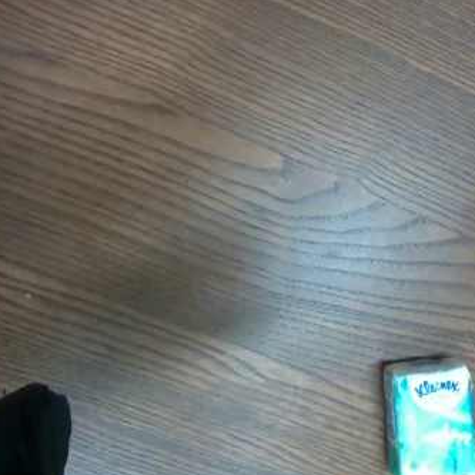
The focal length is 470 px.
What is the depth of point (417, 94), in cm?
30.2
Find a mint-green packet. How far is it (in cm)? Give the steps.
Location: (427, 384)
Edges: (386, 426), (473, 421)
Size in pixels = √((473 - 386)² + (426 - 421)²) = 87 px
Real size ≈ 5.3 cm
Distance from the camera = focal length × real size / size in pixels = 470 × 5.3 / 87 = 28.6 cm
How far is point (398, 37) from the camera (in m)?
0.298
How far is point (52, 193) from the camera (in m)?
0.274
